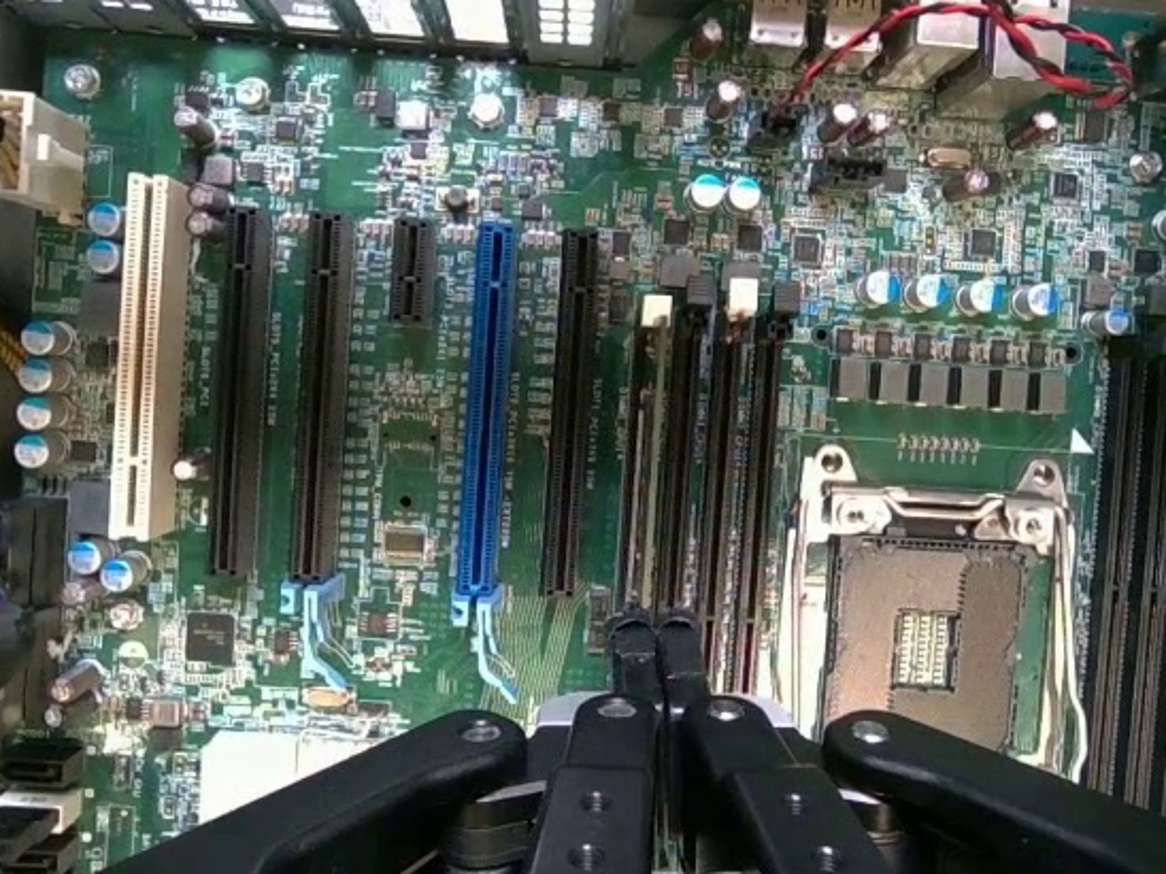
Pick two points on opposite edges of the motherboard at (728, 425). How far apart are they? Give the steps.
Physical span: about 27.2 cm
Endpoints: (24, 453), (1111, 411)
Apparent span = sqrt((1111 - 24)^2 + (453 - 411)^2) = 1088 px
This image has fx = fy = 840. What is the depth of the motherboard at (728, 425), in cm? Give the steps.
Distance = focal length * physical span / apparent span = 840 * 27.2 / 1088 = 21.0 cm
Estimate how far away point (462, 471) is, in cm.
20.3
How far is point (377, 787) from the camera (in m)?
0.089
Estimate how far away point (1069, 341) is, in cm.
21.6
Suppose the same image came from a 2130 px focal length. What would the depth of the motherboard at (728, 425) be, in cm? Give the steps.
Distance = focal length * physical span / apparent span = 2130 * 27.2 / 1088 = 53.2 cm
